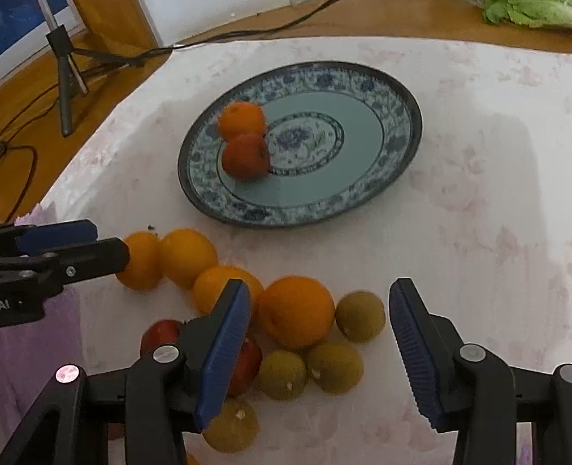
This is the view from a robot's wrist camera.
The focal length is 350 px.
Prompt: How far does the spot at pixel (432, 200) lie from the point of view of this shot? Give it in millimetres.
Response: 195 millimetres

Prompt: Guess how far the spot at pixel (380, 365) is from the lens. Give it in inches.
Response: 6.0 inches

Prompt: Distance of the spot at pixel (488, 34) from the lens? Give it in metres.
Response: 0.294 metres

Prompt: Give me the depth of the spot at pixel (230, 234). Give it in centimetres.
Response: 22.0 centimetres

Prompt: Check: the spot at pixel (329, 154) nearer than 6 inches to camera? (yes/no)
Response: no

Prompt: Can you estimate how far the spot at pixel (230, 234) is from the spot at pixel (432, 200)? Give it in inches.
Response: 5.0 inches

